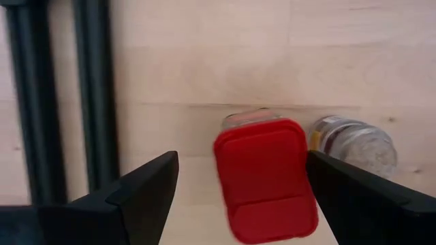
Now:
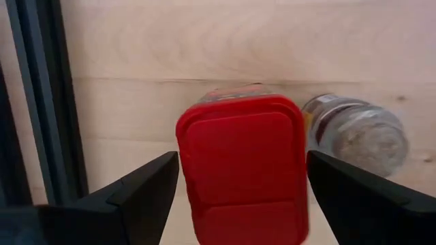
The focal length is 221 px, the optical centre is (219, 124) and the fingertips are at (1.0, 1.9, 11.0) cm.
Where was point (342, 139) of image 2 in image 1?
[346, 150]
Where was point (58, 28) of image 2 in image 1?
[110, 62]
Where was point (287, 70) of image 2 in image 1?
[297, 97]
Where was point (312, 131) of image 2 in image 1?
[321, 145]
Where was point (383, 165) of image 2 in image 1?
[379, 170]
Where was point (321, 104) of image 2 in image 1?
[327, 124]
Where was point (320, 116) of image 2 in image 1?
[327, 134]
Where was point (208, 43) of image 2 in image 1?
[230, 76]
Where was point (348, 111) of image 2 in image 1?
[349, 130]
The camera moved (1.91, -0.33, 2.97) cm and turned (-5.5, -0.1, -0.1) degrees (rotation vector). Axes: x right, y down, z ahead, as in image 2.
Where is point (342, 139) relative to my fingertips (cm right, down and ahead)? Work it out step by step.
Match in image 1: (346, 150)
Lens distortion: small, but the parallax is too slight for a reliable depth
Depth by eye ≈ 9.8 cm
Right of the camera = (x − centre x) × depth ÷ focal length = (342 − 219) × 9.8 ÷ 221 = 5.5 cm
Down from the camera = (y − centre y) × depth ÷ focal length = (139 − 124) × 9.8 ÷ 221 = 0.7 cm
Offset = (right, down, depth) − fingertips = (5.5, 0.7, 9.8) − (1.0, 1.9, 11.0) = (4.5, -1.2, -1.2) cm
Between the fingers? maybe
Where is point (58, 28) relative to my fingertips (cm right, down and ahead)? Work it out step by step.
Match in image 1: (110, 62)
Lens distortion: small
Corrected for the turn = (110, 62) rotated by (5.5, 0.1, 0.1) degrees = (107, 38)
Parallax in x = 107 − 58 = 49 px
Pixels from centre = 107 − 219 = -112 px
Depth = (focal length × move right − pixels from centre × move ahead) ÷ parallax = (221 × 1.91 − (-112) × 2.97) ÷ 49 = (422.11 − (-332.64)) ÷ 49 = 754.75 ÷ 49 = 15.4 cm
Right of the camera ≈ -11.4 cm
Down from the camera ≈ -6.8 cm
Offset = (right, down, depth) − fingertips = (-11.4, -6.8, 15.4) − (1.0, 1.9, 11.0) = (-12.4, -8.7, 4.4) cm
Between the fingers? no
